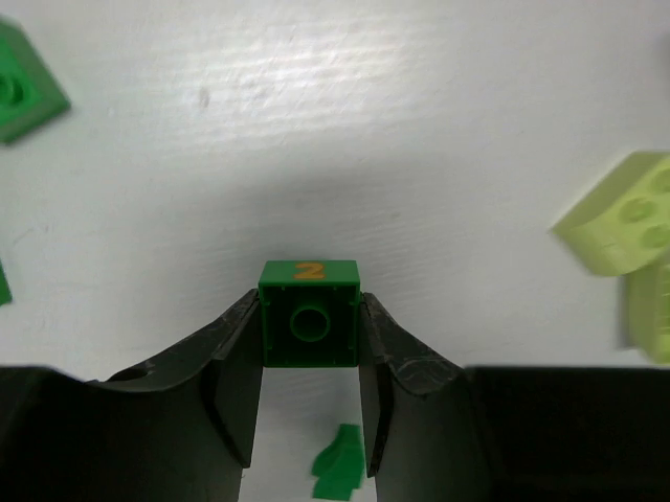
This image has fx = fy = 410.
Of point (x=52, y=53) and point (x=643, y=363), the one with the larger depth is point (x=643, y=363).
In the real scene, point (x=643, y=363) and point (x=302, y=229) are separated by 18.3 cm, point to point.
As the crow flies, point (x=129, y=245) to point (x=532, y=192) is 17.3 cm.
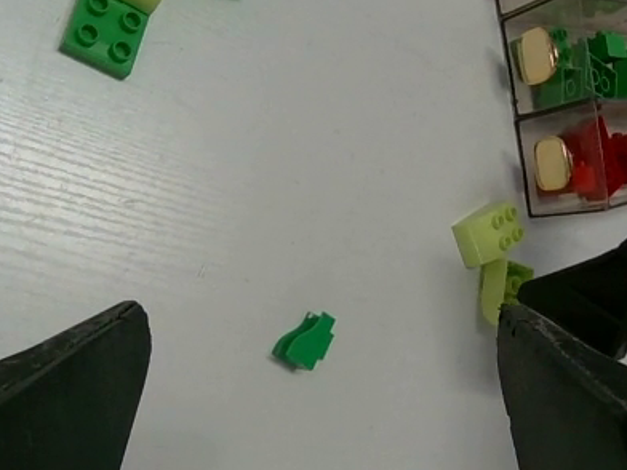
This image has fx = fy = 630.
Of point (x=295, y=371) and point (x=458, y=125), the one with the larger depth is point (x=458, y=125).
In the real scene, point (x=295, y=371) and point (x=415, y=309) are separated by 9.9 cm, point to point.
As the crow flies, point (x=467, y=362) to point (x=458, y=125) is 16.7 cm.
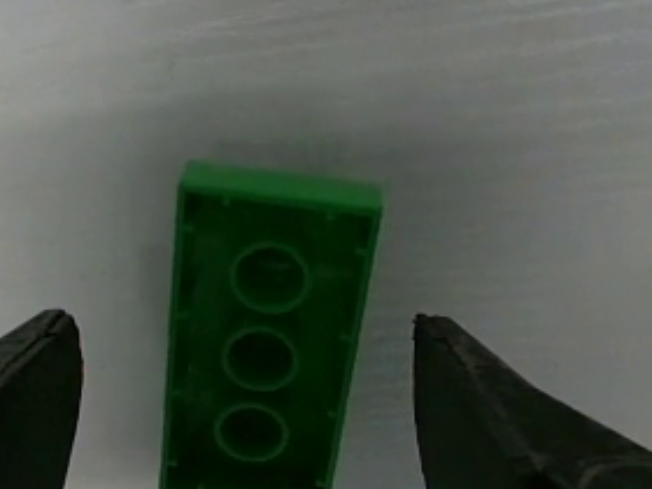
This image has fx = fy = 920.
In the real scene, point (x=38, y=222) and point (x=355, y=112) are separated by 6.7 cm, point to point.
As the crow flies, point (x=254, y=487) to point (x=294, y=12) is 8.5 cm.
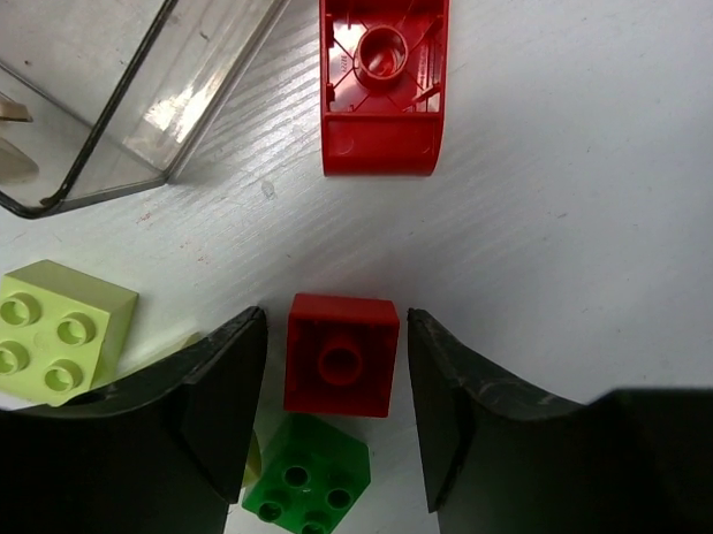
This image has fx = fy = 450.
In the real scene, point (x=361, y=390) and point (x=690, y=111) are separated by 13.4 cm, point to point.
As the crow flies, point (x=344, y=425) to point (x=629, y=8) is 16.0 cm.
